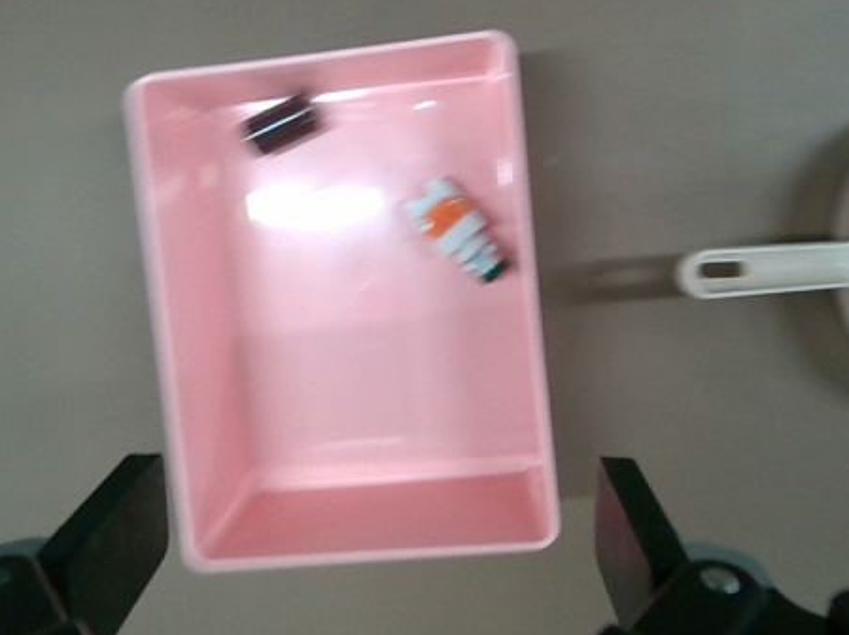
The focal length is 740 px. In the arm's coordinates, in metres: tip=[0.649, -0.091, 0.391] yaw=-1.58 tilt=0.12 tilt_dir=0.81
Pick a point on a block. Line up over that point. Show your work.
Block: pixel (454, 229)
Where the gripper would land: (461, 302)
Error right in the image ≈ -0.004 m
Error up in the image ≈ 0.056 m
Image right, in the arm's axes = (cos(yaw), sin(yaw)) = (cos(-1.58), sin(-1.58)) = (-0.009, -1.000)
Image up, in the arm's axes = (-sin(yaw), cos(yaw)) = (1.000, -0.009)
Move = error right × image right + error up × image up = -0.004 × (-0.009, -1.000) + 0.056 × (1.000, -0.009) = (0.056, 0.003) m
Target = tip + move = (0.649, -0.091) + (0.056, 0.003) = (0.705, -0.088) m
Length of the move = √(0.056² + 0.003²) = 0.056 m
Already lined up (within 0.02 m)? 0.056 ≥ 0.02, so no
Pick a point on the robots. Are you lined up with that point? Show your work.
Robots: pixel (104, 552)
Where the gripper would land: (461, 302)
Error right in the image ≈ -0.040 m
Error up in the image ≈ 0.008 m (as if seen from straight overhead; perspective puts the point's pixel below the landing spot)
Image right, in the arm's axes = (cos(yaw), sin(yaw)) = (cos(-1.58), sin(-1.58)) = (-0.009, -1.000)
Image up, in the arm's axes = (-sin(yaw), cos(yaw)) = (1.000, -0.009)
Move = error right × image right + error up × image up = -0.040 × (-0.009, -1.000) + 0.008 × (1.000, -0.009) = (0.008, 0.040) m
Target = tip + move = (0.649, -0.091) + (0.008, 0.040) = (0.657, -0.051) m
Length of the move = √(0.008² + 0.040²) = 0.041 m
Lined up (within 0.02 m)? 0.041 ≥ 0.02, so no
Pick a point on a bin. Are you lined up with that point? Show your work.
Bin: pixel (305, 367)
Where the gripper would land: (461, 302)
Error right in the image ≈ -0.122 m
Error up in the image ≈ -0.049 m
Image right, in the arm's axes = (cos(yaw), sin(yaw)) = (cos(-1.58), sin(-1.58)) = (-0.009, -1.000)
Image up, in the arm's axes = (-sin(yaw), cos(yaw)) = (1.000, -0.009)
Move = error right × image right + error up × image up = -0.122 × (-0.009, -1.000) + (-0.049) × (1.000, -0.009) = (-0.048, 0.122) m
Target = tip + move = (0.649, -0.091) + (-0.048, 0.122) = (0.601, 0.031) m
Length of the move = √((-0.048)² + 0.122²) = 0.131 m
Lined up (within 0.02 m)? 0.131 ≥ 0.02, so no
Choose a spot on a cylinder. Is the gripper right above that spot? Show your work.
Cylinder: pixel (280, 123)
Where the gripper would land: (461, 302)
Error right in the image ≈ -0.129 m
Error up in the image ≈ 0.136 m
Image right, in the arm's axes = (cos(yaw), sin(yaw)) = (cos(-1.58), sin(-1.58)) = (-0.009, -1.000)
Image up, in the arm's axes = (-sin(yaw), cos(yaw)) = (1.000, -0.009)
Move = error right × image right + error up × image up = -0.129 × (-0.009, -1.000) + 0.136 × (1.000, -0.009) = (0.137, 0.128) m
Target = tip + move = (0.649, -0.091) + (0.137, 0.128) = (0.786, 0.037) m
Length of the move = √(0.137² + 0.128²) = 0.187 m
Lined up (within 0.02 m)? 0.187 ≥ 0.02, so no
